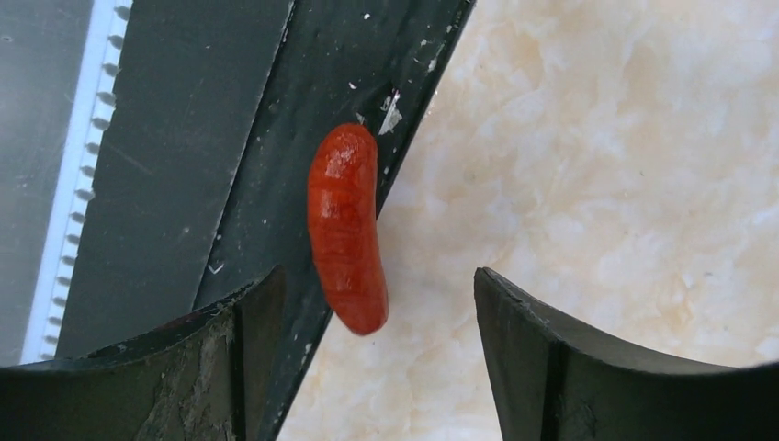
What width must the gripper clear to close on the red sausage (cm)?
2.7 cm.
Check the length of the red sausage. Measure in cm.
8.9 cm.
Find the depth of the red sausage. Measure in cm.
15.3 cm.
